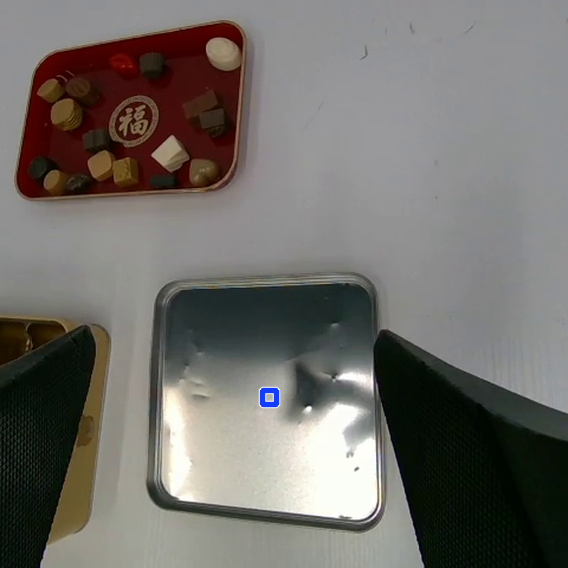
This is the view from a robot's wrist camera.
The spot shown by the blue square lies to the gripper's right.
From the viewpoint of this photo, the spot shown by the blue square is 36.6 cm away.
